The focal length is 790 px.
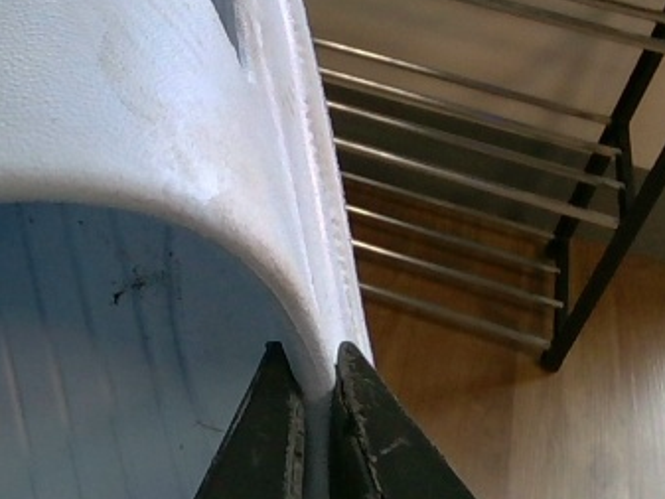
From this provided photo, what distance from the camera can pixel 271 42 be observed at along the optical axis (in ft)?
0.333

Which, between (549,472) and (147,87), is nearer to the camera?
(147,87)

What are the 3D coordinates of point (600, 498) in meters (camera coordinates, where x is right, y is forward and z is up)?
(0.230, 0.722, -0.214)

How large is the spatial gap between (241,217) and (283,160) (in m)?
0.016

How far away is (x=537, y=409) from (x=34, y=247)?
27.78 inches

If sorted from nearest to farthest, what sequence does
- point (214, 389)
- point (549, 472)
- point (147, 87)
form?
point (147, 87)
point (214, 389)
point (549, 472)

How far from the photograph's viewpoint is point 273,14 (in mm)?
105

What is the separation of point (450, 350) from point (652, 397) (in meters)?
0.202

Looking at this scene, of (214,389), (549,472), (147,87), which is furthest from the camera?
(549,472)

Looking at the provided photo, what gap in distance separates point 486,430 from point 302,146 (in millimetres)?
686

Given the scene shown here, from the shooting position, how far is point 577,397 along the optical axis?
0.799 meters

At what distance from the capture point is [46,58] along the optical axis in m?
0.070

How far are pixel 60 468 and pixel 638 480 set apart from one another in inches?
27.92

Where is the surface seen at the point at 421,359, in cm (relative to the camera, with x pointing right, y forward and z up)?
(8.5, 79.1, -10.7)

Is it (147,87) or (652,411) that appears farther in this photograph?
(652,411)

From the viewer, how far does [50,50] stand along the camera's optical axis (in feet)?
0.231

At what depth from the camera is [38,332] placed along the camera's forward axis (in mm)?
134

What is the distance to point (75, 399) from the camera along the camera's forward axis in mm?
134

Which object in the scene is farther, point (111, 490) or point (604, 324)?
point (604, 324)

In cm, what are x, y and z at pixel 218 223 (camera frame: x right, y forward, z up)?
(-1.1, 7.6, 0.3)

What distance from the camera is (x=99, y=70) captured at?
72 mm

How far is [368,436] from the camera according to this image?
3.18 inches

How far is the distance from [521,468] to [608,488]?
7.7 centimetres
